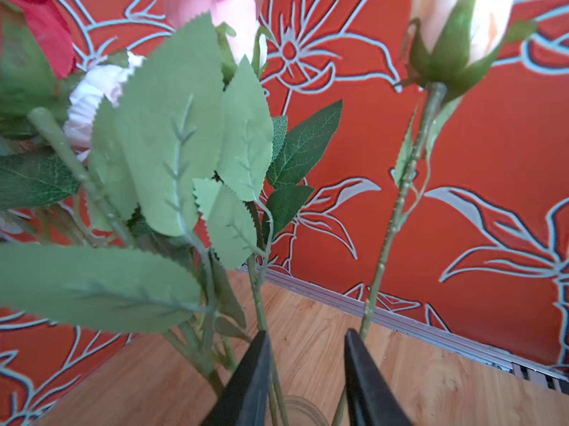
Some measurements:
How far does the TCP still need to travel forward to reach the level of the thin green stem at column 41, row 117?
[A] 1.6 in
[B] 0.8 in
[A]
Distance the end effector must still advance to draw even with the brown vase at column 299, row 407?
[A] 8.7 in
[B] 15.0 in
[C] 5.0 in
[C]
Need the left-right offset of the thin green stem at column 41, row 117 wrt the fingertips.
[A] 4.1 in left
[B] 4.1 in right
[A]
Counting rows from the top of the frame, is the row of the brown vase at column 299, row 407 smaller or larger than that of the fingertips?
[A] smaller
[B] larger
[B]
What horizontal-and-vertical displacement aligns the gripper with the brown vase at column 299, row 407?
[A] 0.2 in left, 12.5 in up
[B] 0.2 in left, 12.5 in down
[B]
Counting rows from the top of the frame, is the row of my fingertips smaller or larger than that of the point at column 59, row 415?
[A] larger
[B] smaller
[B]
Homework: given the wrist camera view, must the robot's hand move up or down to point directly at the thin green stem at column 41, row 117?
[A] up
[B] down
[A]
